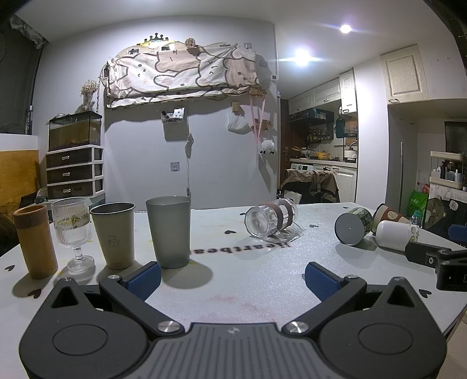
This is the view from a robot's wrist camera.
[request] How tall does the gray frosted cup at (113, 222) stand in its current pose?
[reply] I'd say 103 mm.
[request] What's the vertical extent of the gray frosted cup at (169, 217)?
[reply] It's 111 mm tall.
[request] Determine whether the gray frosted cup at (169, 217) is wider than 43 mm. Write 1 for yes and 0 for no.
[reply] 1
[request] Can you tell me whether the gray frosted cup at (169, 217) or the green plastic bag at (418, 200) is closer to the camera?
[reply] The gray frosted cup is closest.
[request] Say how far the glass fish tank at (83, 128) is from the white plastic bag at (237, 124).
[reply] They're about 914 mm apart.
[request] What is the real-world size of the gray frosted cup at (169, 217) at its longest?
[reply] close to 125 mm
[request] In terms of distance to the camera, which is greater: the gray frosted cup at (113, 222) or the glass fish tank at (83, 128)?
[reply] The glass fish tank.
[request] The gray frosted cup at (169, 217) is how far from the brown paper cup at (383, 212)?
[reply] Just about 482 mm.
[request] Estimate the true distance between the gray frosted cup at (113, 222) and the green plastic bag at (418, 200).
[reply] About 2232 mm apart.
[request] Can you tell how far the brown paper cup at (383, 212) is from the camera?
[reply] About 443 mm.
